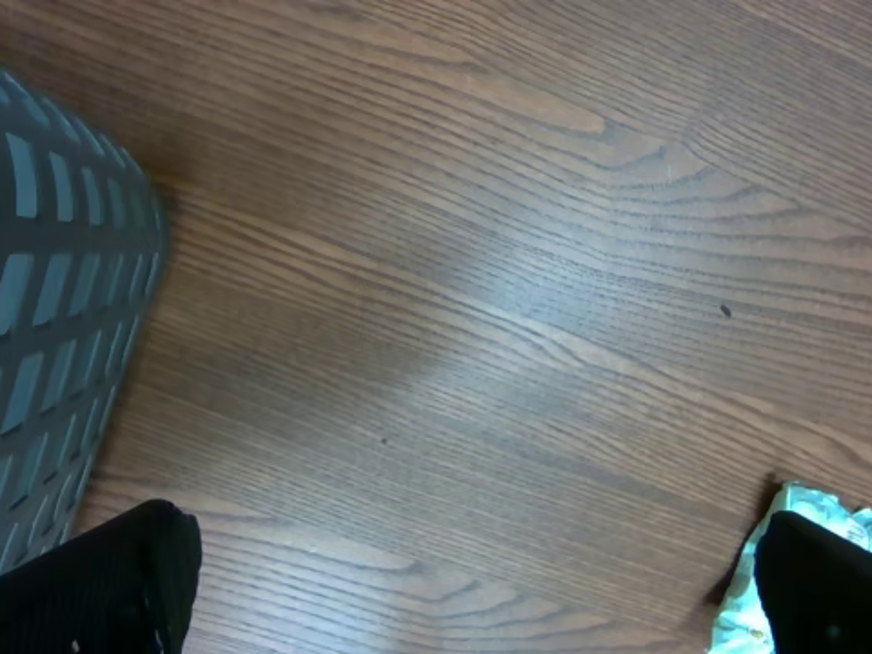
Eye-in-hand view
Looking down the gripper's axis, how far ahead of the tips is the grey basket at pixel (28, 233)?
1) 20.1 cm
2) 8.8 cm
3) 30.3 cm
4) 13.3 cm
2) 8.8 cm
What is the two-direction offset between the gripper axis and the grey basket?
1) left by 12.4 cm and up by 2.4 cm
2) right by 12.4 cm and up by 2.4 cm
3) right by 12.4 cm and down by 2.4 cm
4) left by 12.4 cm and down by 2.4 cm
1) left by 12.4 cm and up by 2.4 cm
